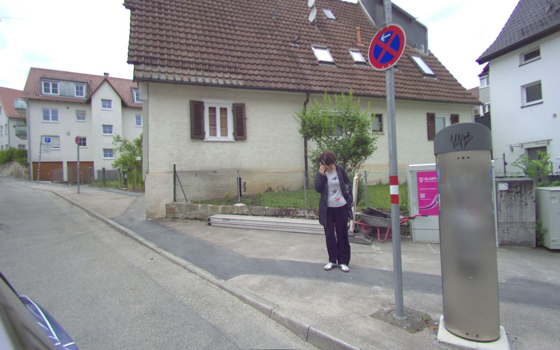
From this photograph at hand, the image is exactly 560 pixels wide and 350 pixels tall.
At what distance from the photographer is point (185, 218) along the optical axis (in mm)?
7880

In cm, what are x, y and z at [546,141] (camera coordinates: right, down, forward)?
(1162, -137, 1250)

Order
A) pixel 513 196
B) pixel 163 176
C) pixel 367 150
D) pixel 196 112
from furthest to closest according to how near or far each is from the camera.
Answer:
pixel 196 112, pixel 163 176, pixel 367 150, pixel 513 196

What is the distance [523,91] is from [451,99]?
4.38 metres

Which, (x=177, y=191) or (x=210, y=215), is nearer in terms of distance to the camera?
(x=210, y=215)

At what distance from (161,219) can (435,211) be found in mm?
6632

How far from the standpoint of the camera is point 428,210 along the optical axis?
18.1ft

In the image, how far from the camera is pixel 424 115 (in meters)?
12.0

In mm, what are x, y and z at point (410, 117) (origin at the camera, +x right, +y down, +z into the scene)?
(5434, -2233, 11722)

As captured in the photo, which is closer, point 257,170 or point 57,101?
point 257,170

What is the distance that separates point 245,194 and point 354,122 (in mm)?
3792

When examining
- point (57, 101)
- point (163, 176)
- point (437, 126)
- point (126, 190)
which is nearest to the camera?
point (163, 176)

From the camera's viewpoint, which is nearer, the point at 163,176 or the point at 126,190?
the point at 163,176

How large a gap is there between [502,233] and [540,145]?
11301mm

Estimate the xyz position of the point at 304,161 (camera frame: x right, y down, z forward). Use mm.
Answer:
(981, -426, 9915)

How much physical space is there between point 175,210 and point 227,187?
1617 mm

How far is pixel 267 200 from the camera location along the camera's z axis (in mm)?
7800

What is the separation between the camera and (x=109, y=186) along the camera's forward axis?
1773cm

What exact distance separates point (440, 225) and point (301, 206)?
9.49 feet

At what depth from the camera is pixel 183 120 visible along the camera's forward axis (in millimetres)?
8540

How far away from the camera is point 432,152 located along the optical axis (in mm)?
12036

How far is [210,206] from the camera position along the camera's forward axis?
760 cm

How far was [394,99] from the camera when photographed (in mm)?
2831
